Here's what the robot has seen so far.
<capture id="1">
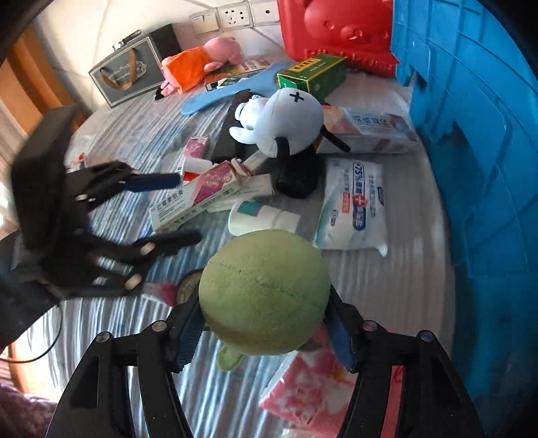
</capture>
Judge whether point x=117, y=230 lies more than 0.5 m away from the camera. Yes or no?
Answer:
no
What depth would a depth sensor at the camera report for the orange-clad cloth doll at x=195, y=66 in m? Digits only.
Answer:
0.33
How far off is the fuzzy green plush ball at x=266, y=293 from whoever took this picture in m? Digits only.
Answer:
0.09
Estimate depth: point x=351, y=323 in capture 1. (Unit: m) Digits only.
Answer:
0.08
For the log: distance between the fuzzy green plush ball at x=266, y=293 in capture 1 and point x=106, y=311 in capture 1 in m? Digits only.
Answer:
0.22
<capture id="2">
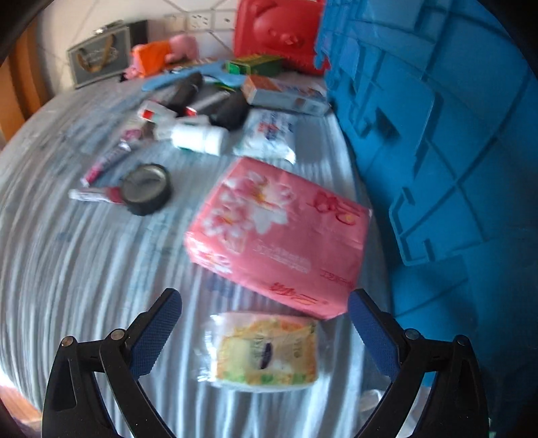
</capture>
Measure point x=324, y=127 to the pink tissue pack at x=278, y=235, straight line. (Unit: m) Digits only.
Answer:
0.24
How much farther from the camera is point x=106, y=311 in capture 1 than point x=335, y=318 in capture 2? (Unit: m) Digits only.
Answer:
0.03
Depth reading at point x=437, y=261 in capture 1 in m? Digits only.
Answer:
0.15
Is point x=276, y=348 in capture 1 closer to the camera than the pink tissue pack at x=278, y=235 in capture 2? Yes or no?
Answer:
yes
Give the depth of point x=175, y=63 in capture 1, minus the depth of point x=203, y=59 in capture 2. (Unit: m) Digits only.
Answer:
-0.11
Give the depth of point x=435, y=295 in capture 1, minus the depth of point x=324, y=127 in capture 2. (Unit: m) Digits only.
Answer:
-0.15
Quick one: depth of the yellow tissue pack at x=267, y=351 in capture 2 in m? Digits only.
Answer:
0.11
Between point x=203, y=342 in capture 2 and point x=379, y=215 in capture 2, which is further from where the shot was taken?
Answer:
point x=379, y=215 in capture 2
